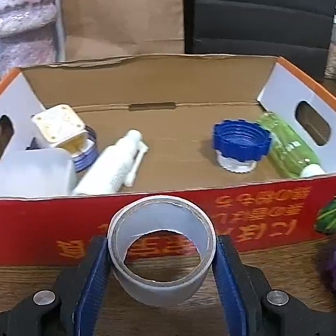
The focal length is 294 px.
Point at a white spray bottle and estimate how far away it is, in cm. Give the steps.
Location: (115, 164)
Edge pixels: (98, 156), (132, 184)
Size in pixels = √((132 − 98)² + (184 − 156)²) = 44 px
Physical size ≈ 3.6 cm
Depth = focal length × physical size ÷ size in pixels = 294 × 3.6 ÷ 44 = 24.1 cm
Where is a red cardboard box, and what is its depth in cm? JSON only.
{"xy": [257, 216], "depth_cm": 16.5}
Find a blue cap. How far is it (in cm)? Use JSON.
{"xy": [241, 140], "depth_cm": 24.5}
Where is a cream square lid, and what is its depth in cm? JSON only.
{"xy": [57, 126], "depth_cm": 25.3}
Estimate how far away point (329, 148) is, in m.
0.23
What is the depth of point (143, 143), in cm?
29.9
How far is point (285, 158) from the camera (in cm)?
24.6
